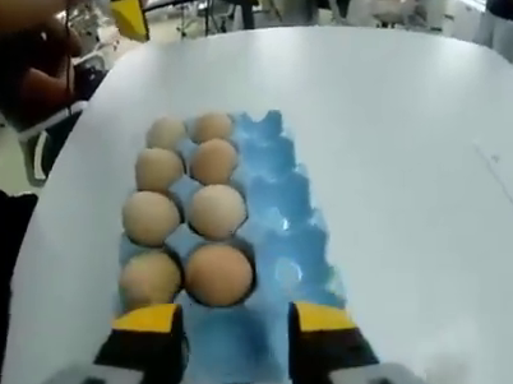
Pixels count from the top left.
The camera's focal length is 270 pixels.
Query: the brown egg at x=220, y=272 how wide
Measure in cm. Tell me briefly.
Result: Edge to edge, the brown egg at x=220, y=272 spans 3.9 cm.
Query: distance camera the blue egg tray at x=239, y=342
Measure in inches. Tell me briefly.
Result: The estimated depth of the blue egg tray at x=239, y=342 from the camera is 5.2 in.
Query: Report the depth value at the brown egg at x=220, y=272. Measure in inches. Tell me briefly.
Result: The camera sees the brown egg at x=220, y=272 at a depth of 5.5 in.
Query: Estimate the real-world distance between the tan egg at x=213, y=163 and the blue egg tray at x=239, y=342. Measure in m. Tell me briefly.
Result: From the tan egg at x=213, y=163 to the blue egg tray at x=239, y=342 it is 0.126 m.
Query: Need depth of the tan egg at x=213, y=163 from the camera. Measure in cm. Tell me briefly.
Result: The estimated depth of the tan egg at x=213, y=163 from the camera is 20.0 cm.
